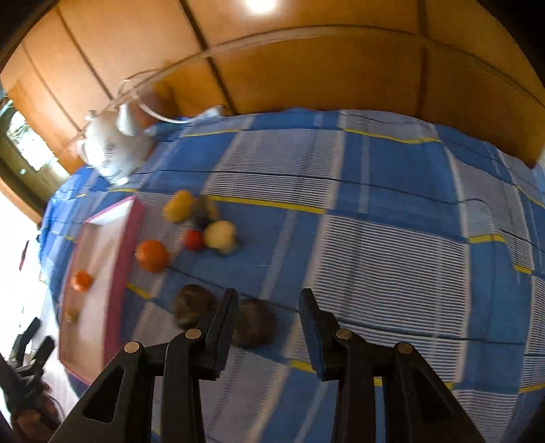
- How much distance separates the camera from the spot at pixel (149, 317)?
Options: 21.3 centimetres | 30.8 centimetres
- 21.3 centimetres
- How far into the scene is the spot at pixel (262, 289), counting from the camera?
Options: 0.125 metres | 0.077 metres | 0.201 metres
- 0.201 metres
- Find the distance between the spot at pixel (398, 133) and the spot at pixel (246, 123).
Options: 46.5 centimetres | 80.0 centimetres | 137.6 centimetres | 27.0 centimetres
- 27.0 centimetres
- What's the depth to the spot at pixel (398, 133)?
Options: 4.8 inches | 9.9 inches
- 9.9 inches
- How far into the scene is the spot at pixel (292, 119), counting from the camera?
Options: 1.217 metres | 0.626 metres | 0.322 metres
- 0.322 metres
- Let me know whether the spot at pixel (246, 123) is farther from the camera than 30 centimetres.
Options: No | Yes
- Yes
